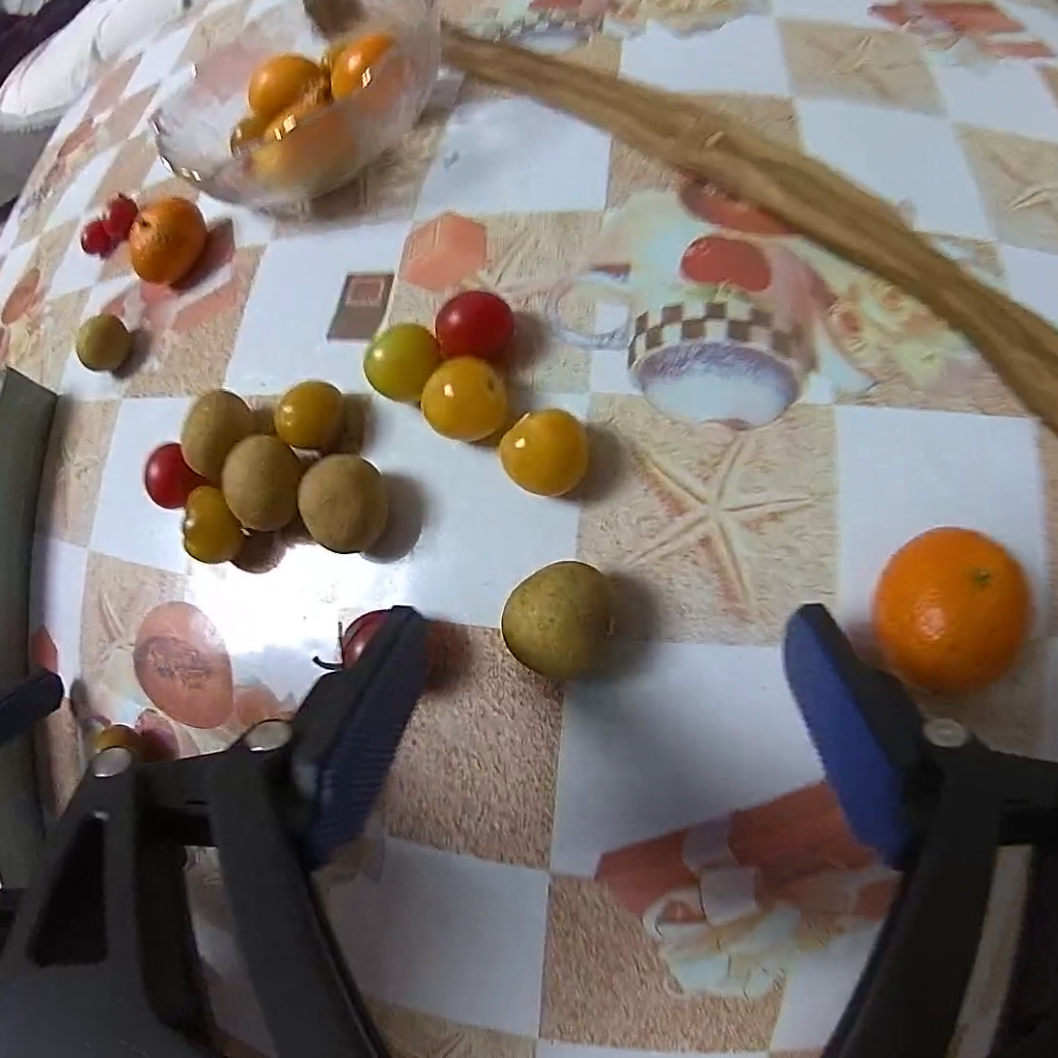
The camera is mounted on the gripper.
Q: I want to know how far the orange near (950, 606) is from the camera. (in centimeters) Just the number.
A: 10.7
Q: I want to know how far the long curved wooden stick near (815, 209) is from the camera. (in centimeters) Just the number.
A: 15.6
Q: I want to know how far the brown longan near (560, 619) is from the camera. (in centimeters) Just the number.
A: 12.1
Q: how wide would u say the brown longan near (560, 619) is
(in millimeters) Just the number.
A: 24
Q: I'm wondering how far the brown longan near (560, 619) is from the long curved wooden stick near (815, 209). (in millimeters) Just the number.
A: 134
